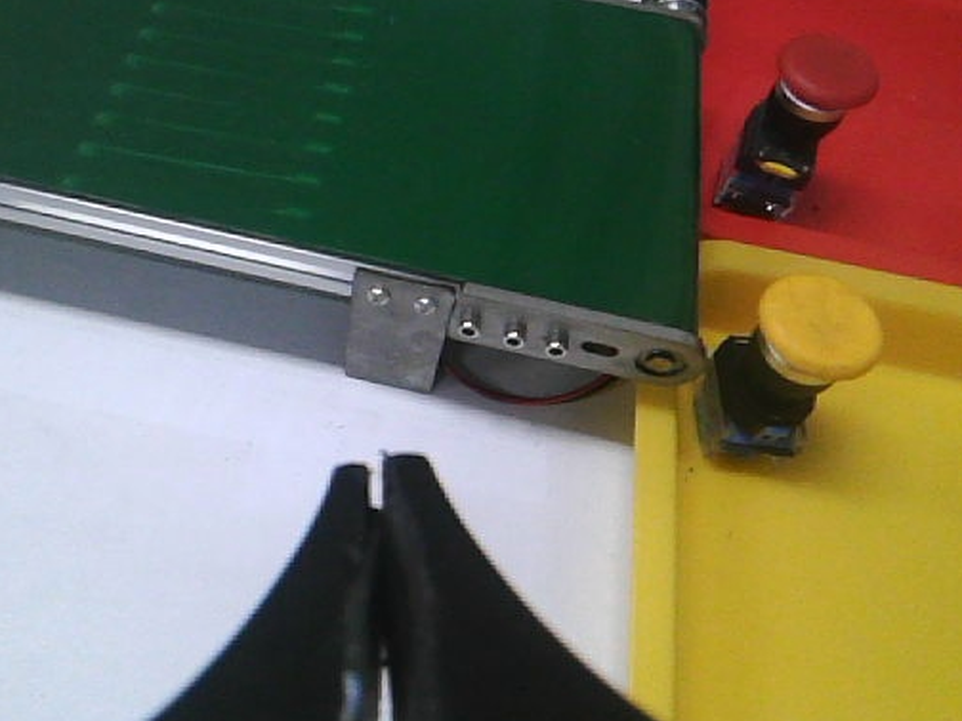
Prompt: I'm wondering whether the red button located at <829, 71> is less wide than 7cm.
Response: yes

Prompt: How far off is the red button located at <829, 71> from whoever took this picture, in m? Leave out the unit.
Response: 0.362

